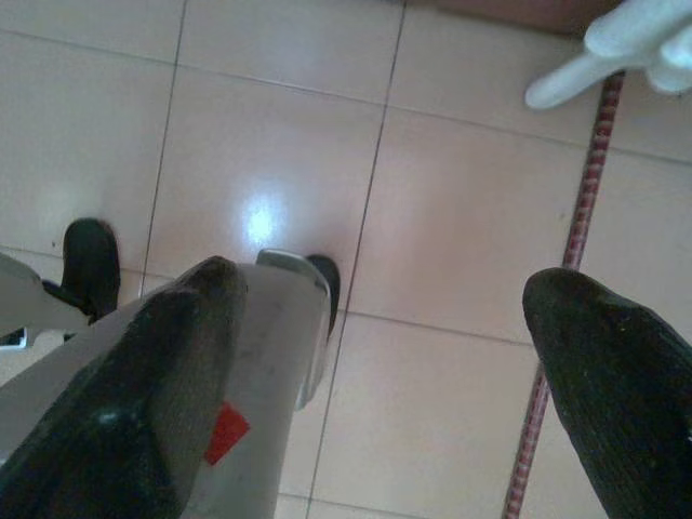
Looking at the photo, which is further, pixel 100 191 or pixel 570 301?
pixel 100 191

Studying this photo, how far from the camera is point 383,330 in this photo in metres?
0.632

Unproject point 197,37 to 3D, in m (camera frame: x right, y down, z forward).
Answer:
(-0.198, -0.295, 0.589)

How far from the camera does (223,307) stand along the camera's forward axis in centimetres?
8.3

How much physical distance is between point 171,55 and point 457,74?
1.296 feet

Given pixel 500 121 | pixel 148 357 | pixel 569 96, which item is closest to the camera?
pixel 148 357

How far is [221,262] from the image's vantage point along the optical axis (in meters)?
0.100

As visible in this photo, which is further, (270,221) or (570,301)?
(270,221)

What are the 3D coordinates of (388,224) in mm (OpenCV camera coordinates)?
(65, -43, 625)

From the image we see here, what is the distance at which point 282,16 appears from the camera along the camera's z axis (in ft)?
1.936

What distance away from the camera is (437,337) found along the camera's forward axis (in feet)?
2.110

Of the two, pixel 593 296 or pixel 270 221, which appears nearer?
pixel 593 296

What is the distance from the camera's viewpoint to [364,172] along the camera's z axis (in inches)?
24.21

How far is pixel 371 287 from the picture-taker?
624 mm

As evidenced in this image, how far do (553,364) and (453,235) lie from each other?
1.819 feet

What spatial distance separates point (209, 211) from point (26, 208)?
0.257 m

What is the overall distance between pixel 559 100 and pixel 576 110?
78 millimetres

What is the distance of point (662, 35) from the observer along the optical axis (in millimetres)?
332

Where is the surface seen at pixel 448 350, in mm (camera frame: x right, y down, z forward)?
(156, 144, 645)

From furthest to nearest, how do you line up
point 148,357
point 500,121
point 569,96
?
point 500,121
point 569,96
point 148,357

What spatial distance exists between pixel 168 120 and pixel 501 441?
67.7 centimetres

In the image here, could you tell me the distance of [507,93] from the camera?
1.983ft

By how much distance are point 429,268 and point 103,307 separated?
45.7cm
